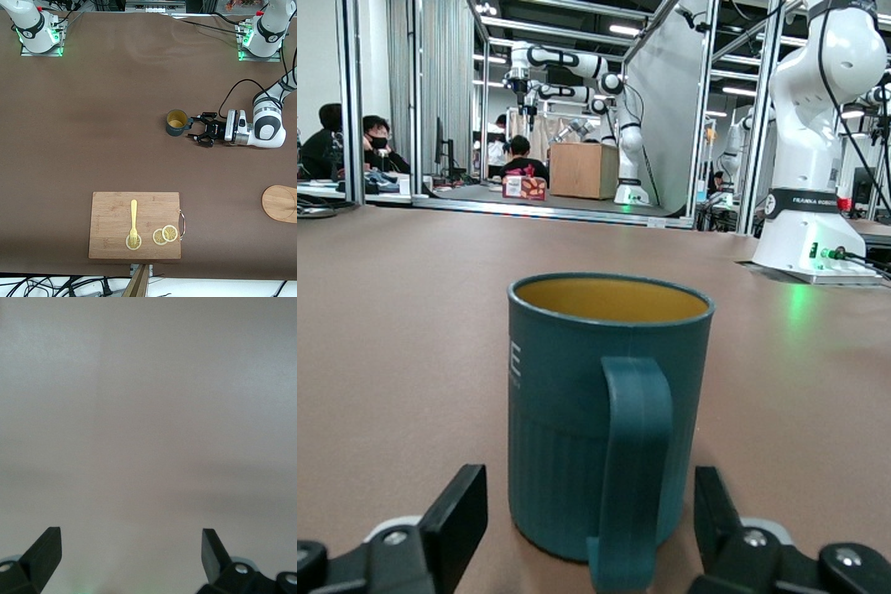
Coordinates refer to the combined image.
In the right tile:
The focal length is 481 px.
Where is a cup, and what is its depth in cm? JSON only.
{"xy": [580, 419], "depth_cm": 15.5}
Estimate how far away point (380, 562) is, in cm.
10.1
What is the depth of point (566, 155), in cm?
294.2
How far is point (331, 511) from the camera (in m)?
0.189
